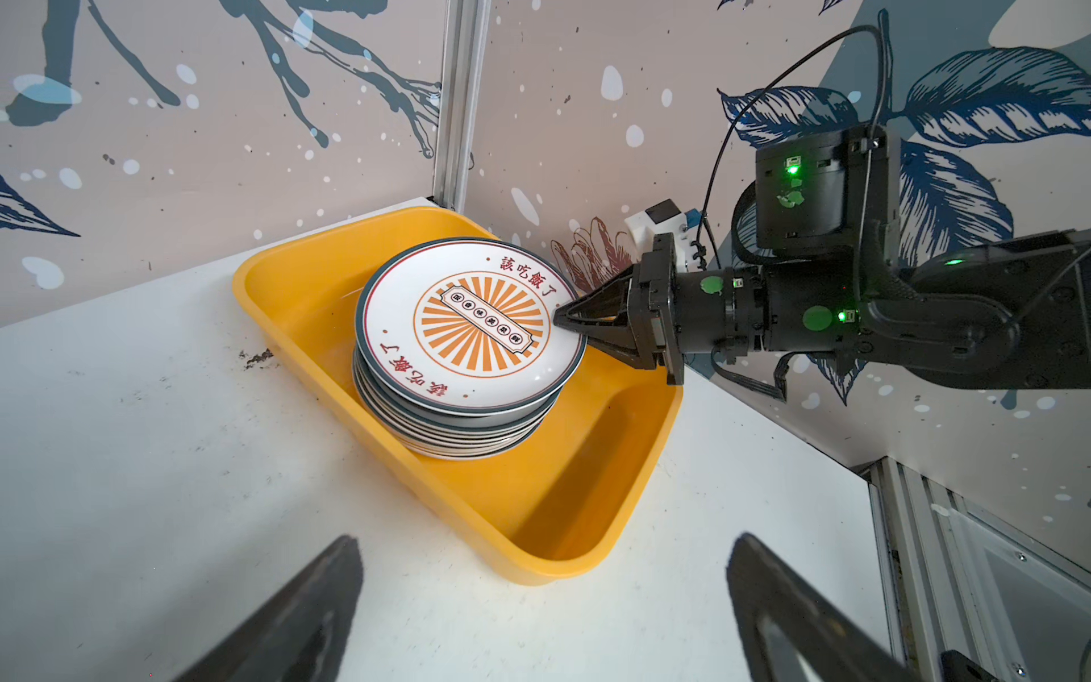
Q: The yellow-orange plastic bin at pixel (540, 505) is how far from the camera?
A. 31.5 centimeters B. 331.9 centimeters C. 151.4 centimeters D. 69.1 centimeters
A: A
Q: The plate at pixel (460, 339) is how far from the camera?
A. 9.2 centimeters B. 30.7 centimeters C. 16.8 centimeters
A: B
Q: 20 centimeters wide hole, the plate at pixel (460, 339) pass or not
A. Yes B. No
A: A
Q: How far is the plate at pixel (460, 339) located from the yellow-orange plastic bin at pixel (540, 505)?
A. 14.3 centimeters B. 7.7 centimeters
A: A
